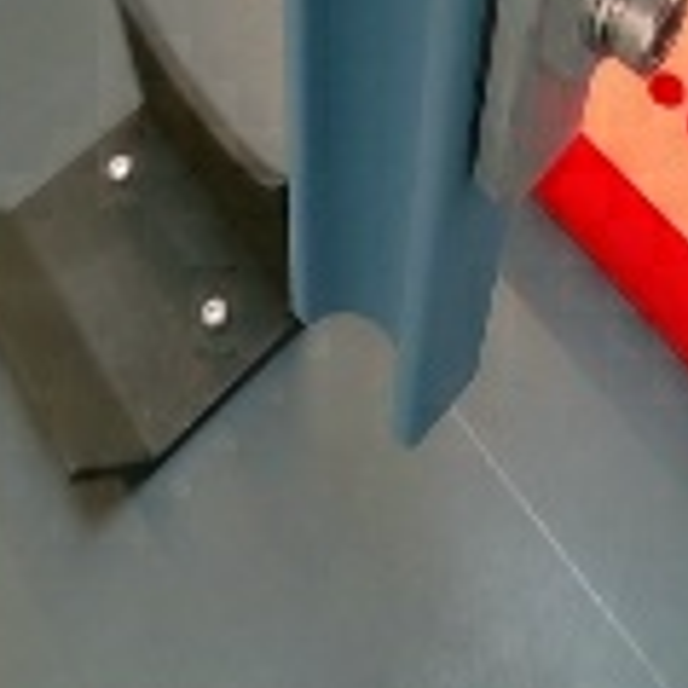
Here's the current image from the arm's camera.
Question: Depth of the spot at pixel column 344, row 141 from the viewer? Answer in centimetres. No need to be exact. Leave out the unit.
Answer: 17

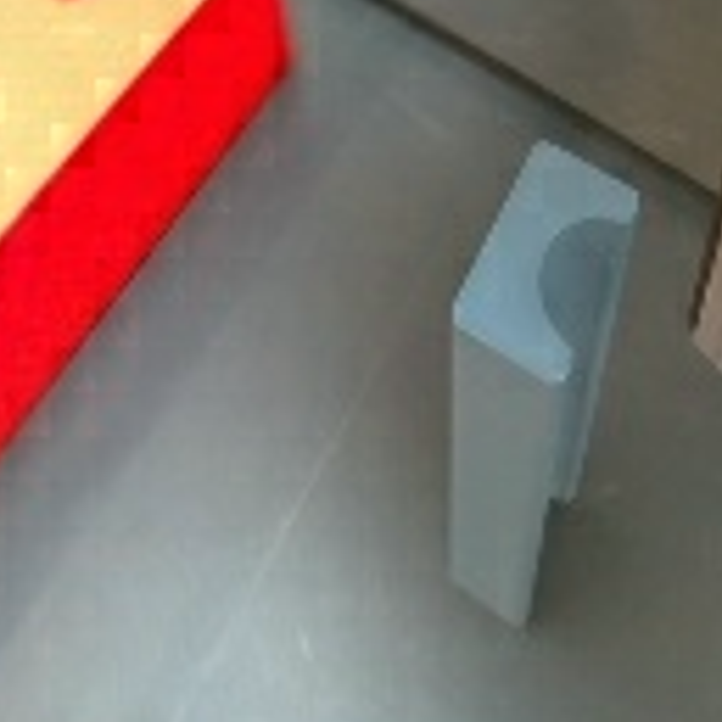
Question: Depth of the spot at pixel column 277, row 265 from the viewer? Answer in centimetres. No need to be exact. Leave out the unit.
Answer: 29

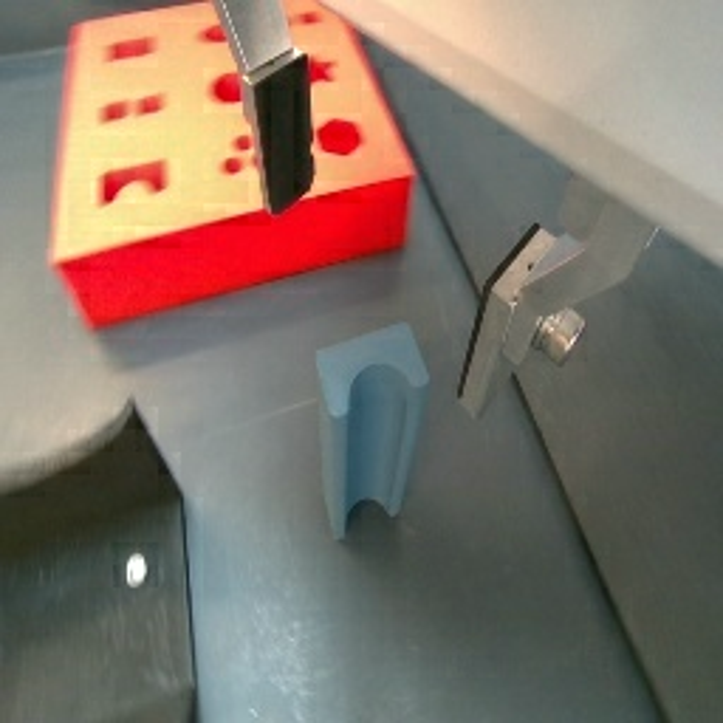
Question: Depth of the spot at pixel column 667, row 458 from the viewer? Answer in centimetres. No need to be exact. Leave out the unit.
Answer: 21

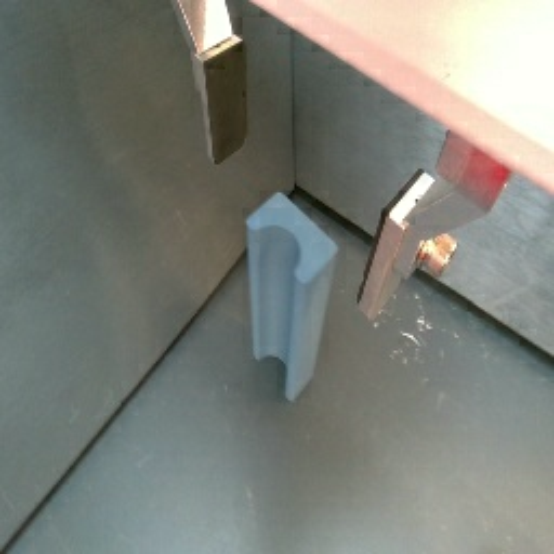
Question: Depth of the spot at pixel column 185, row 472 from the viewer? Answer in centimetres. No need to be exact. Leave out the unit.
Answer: 20

